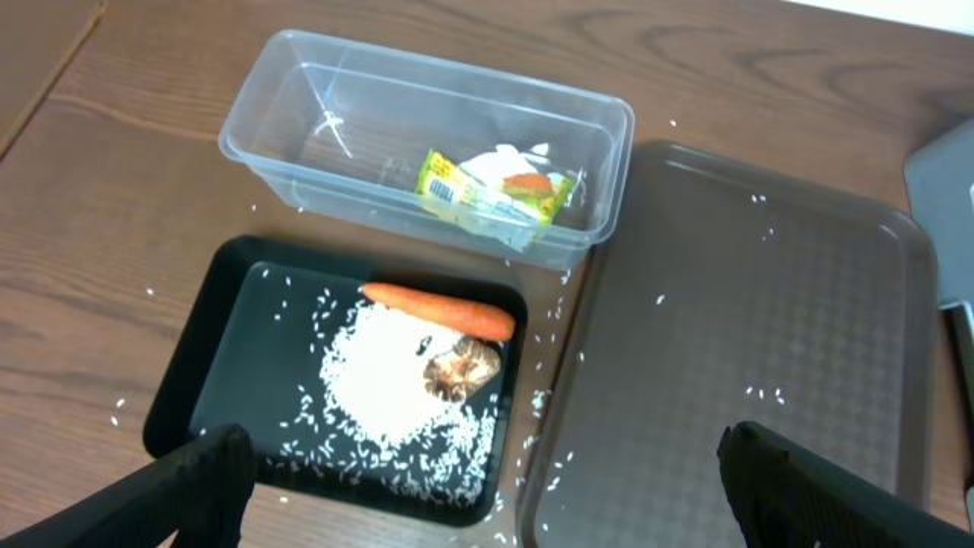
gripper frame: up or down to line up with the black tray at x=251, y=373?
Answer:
Down.
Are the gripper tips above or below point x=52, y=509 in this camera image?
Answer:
Above.
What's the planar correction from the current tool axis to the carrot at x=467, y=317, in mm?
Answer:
Left 19 mm, then down 142 mm.
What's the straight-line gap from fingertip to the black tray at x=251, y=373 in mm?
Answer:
About 384 mm.
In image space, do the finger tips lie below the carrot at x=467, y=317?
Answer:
Yes.
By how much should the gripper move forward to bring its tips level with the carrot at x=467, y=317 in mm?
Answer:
About 284 mm.
